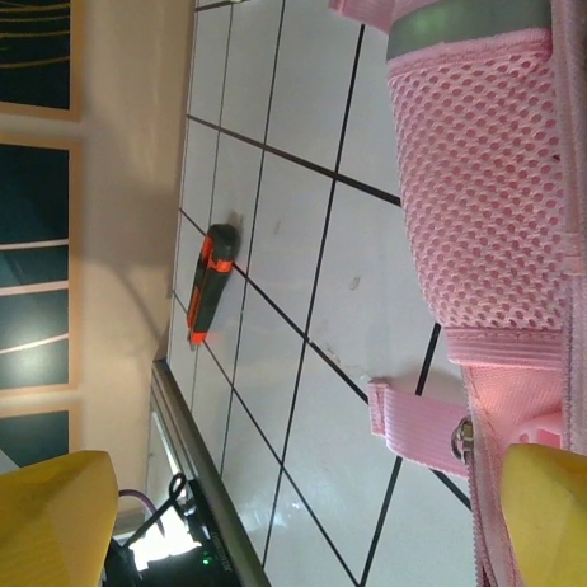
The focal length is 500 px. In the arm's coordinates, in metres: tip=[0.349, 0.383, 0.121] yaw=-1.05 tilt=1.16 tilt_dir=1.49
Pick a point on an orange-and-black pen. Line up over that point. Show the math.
Orange-and-black pen: at (211, 282)
Where the gripper would land: (542, 432)
Error right in the image ≈ -0.325 m
Error up in the image ≈ 0.069 m
Image right, in the arm's axes = (cos(yaw), sin(yaw)) = (cos(-1.05), sin(-1.05)) = (0.498, -0.867)
Image up, in the arm's axes = (-sin(yaw), cos(yaw)) = (0.867, 0.498)
Move = error right × image right + error up × image up = -0.325 × (0.498, -0.867) + 0.069 × (0.867, 0.498) = (-0.102, 0.316) m
New position = tip + move = (0.349, 0.383) + (-0.102, 0.316) = (0.247, 0.699) m
Distance to move = √((-0.102)² + 0.316²) = 0.332 m
Lined up already (within 0.02 m)? 0.332 ≥ 0.02, so no
